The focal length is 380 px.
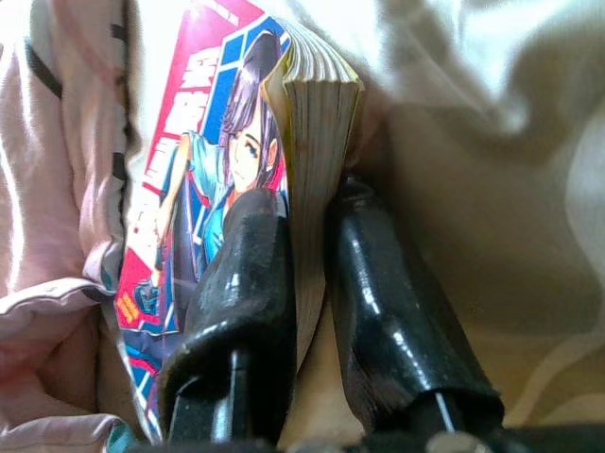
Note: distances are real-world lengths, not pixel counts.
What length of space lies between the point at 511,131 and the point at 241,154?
80 millimetres

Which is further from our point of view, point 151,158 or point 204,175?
point 151,158

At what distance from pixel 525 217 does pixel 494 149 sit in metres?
0.014

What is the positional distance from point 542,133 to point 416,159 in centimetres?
2.3

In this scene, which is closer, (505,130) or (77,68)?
(505,130)

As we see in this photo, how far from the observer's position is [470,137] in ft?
0.245

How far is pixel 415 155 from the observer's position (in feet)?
0.266

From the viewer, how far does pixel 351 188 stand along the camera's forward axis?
8.5 centimetres

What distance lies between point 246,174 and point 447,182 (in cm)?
6.2

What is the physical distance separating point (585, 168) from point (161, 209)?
0.174 m

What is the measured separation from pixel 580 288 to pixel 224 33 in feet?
0.438

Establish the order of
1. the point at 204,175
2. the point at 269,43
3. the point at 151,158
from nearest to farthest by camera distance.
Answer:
the point at 269,43 → the point at 204,175 → the point at 151,158

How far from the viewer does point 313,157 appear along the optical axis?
82mm

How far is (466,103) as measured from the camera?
0.073 m

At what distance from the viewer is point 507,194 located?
0.072m

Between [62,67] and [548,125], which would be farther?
[62,67]

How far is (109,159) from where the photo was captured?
0.297 meters

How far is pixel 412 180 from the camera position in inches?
3.22

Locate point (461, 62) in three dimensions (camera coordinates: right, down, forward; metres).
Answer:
(0.033, -0.032, 0.074)

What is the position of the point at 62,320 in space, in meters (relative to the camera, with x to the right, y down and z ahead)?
(-0.181, 0.075, 0.288)

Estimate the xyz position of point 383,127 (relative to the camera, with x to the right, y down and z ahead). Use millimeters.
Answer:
(19, -21, 83)

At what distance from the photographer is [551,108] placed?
66 millimetres

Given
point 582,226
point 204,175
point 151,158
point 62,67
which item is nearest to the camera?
point 582,226
